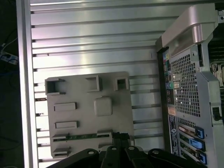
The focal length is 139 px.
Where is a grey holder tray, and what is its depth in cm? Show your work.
Position in the image: (77, 91)
Edges: (48, 118), (132, 111)
Span in the image = sqrt((132 - 48)**2 + (118 - 111)**2) = 84 px
Physical span ~ 21.6 cm
Depth = focal length * physical span / span in the image = 139 * 21.6 / 84 = 35.7 cm
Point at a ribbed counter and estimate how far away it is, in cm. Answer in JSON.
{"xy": [88, 42], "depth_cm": 37.5}
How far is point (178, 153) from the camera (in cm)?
35.0
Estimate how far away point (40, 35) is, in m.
0.373
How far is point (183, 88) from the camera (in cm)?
27.6
